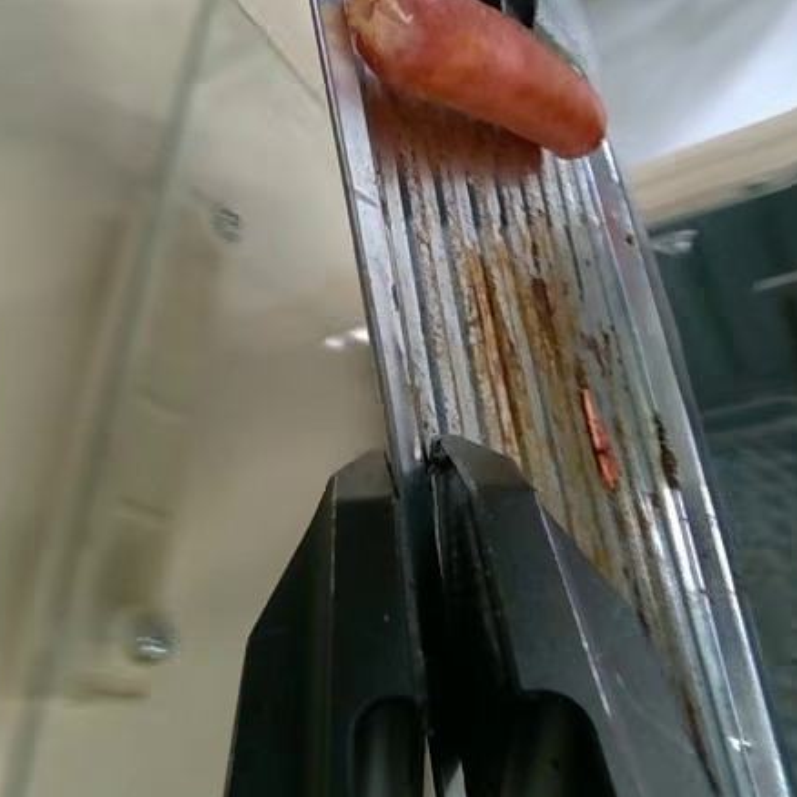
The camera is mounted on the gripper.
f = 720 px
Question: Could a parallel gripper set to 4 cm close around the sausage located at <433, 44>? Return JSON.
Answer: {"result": true}

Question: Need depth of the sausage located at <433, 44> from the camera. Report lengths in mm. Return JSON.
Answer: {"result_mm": 116}

